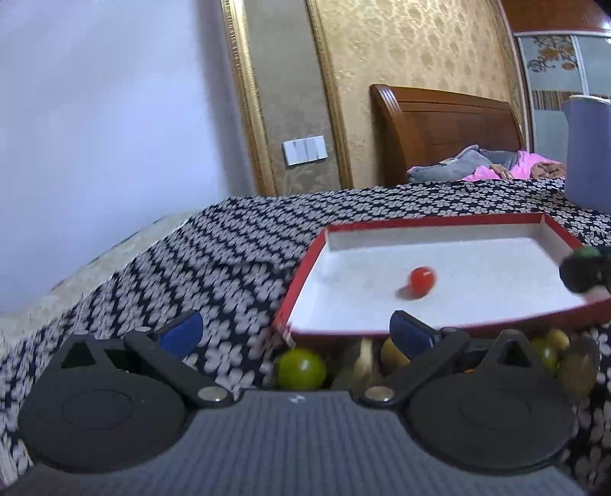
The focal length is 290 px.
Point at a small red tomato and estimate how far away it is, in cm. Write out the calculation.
Pixel: (423, 277)
Endpoints: (421, 266), (421, 297)
Span in the image = 297 − 266 = 31 px
True span ≈ 2.9 cm
Depth = focal length × true span / span in the image = 290 × 2.9 / 31 = 27.1 cm
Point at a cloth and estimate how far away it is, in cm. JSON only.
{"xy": [228, 264], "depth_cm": 39.2}
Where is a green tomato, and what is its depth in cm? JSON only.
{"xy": [302, 371], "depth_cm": 17.2}
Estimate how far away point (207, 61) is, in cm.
85.0
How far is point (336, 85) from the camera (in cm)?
100.5
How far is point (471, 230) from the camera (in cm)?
31.3
